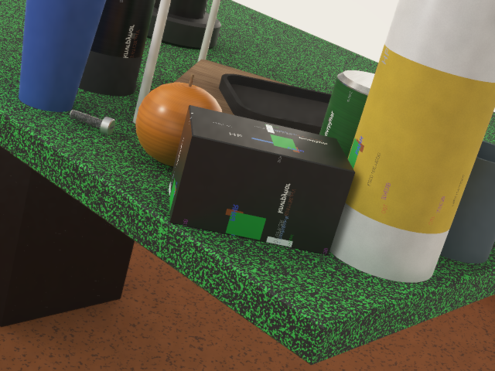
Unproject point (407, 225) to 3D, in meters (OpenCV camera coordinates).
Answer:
(0.113, 0.028, 0.645)

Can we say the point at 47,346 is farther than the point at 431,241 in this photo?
Yes

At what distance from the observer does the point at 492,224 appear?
2.379ft

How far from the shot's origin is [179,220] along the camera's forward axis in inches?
25.60

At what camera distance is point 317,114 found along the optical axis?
38.88 inches

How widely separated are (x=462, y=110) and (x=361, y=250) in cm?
12.3

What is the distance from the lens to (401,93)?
2.044 feet

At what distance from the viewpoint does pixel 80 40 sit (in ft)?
2.587

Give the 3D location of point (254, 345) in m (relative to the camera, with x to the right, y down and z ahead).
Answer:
(0.017, 0.427, 2.432)

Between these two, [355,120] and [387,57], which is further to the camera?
[355,120]

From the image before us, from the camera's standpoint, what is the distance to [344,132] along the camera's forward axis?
73.0cm

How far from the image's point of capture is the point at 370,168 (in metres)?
0.645

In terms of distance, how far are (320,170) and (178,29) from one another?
0.574 metres

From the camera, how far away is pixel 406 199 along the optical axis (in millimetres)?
638

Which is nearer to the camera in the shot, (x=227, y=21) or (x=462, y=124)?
(x=462, y=124)

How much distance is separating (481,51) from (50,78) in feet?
1.239

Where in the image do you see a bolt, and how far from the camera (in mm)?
(103, 125), 782 mm

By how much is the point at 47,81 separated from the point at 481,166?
374 mm
